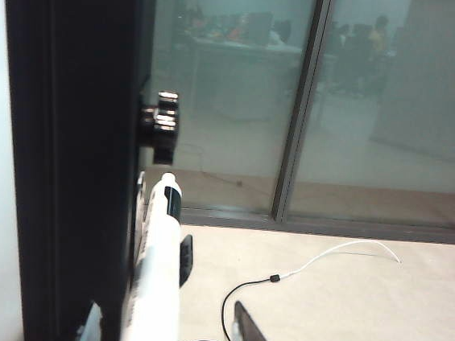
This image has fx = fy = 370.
Measured sideways from the fingers, the position of the marker pen at (158, 271) is 0.2 in to the left.
The along-axis distance from the fingertips to the marker pen at (158, 271) works out to 0.7 in.
The remaining forward travel before the fingers are even with the black knob at (159, 125) is 1.2 in.
To face the black knob at (159, 125) head-on, the hand should translate 0.1 in to the left and 1.5 in up.
